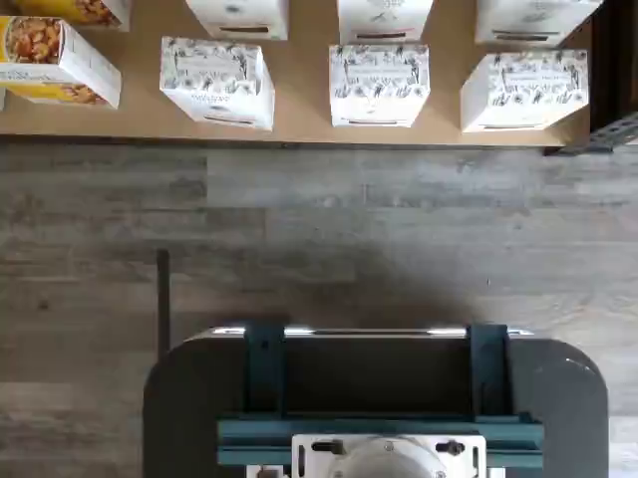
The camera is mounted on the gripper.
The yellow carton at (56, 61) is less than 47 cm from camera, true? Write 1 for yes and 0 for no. 0
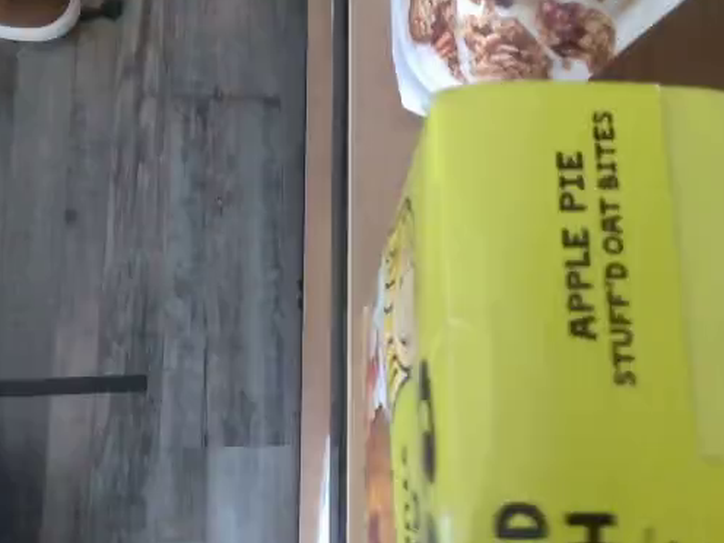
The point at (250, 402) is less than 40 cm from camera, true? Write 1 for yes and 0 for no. 0
